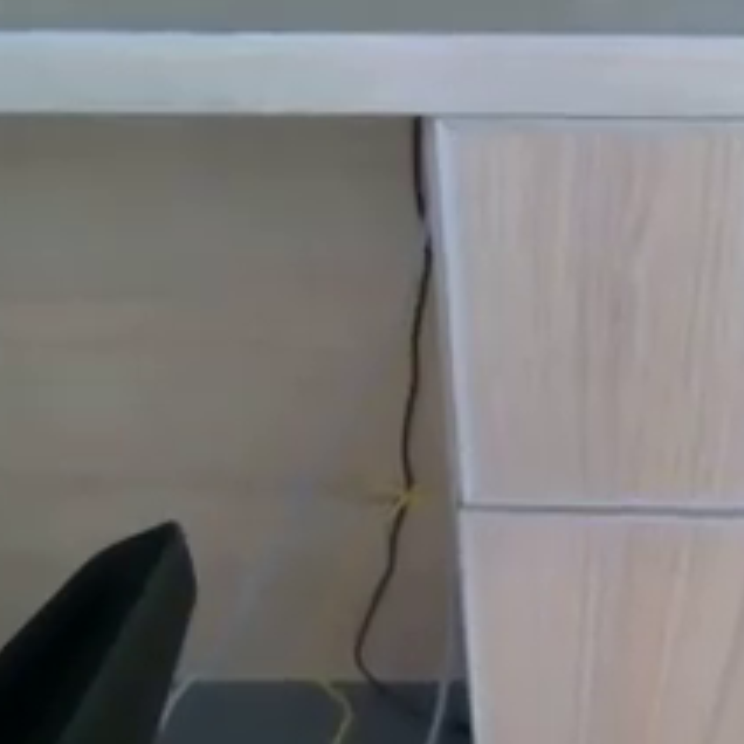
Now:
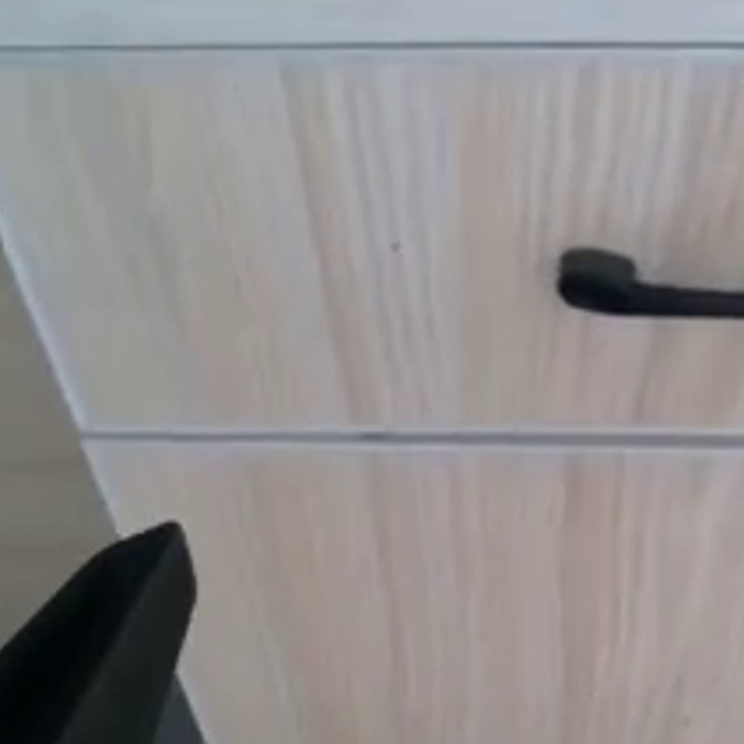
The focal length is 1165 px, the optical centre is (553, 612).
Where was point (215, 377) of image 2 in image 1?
[632, 453]
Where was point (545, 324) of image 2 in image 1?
out of view
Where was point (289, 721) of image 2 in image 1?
out of view
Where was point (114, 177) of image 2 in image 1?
[614, 255]
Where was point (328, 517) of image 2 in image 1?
[688, 589]
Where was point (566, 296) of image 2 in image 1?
out of view
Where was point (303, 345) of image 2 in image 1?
[739, 423]
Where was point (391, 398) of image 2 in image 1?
out of view
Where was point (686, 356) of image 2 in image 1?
out of view
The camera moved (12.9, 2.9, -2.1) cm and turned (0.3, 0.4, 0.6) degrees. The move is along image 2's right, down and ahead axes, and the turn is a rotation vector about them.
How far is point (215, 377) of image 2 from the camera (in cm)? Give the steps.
Same point in image 1: (632, 453)
Lens distortion: small
Without the rotation = (632, 453) rotated by (-0.3, -0.4, -0.6) degrees = (622, 459)
Disparity in x = 622 − 215 = 407 px
Pixels from centre = 622 − 553 = 69 px
Depth = (focal length × move right − pixels from centre × move ahead) / disparity = (1165 × 12.9 − 69 × (-2.1)) / 407 = (15028.5 − (-144.9)) / 407 = 15173.4 / 407 = 37.3 cm
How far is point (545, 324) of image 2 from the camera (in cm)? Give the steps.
Same point in image 1: out of view, so can't triangulate
Estimated depth ≈ 35.8 cm
